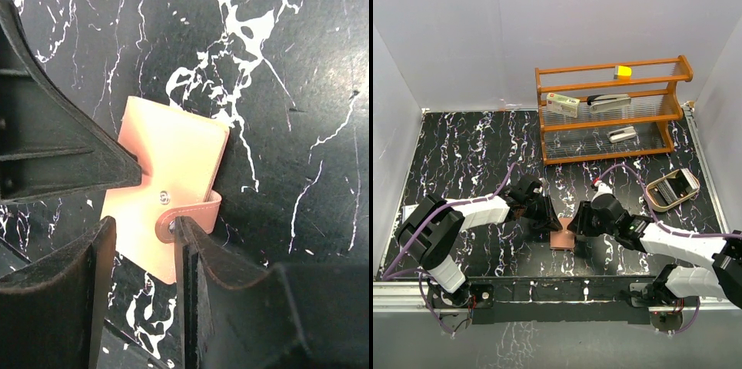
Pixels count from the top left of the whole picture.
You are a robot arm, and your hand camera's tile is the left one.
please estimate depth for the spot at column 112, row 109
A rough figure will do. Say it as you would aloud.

twenty-two centimetres

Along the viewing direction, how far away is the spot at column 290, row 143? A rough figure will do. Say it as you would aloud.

seventeen centimetres

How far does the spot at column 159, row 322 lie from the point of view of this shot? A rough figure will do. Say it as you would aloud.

twenty-three centimetres

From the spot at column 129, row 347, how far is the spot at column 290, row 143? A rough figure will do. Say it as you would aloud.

twenty-one centimetres

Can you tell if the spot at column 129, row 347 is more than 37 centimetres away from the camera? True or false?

false

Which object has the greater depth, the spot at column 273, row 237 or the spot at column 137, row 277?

the spot at column 137, row 277

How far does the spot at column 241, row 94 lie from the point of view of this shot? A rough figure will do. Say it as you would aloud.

eighteen centimetres

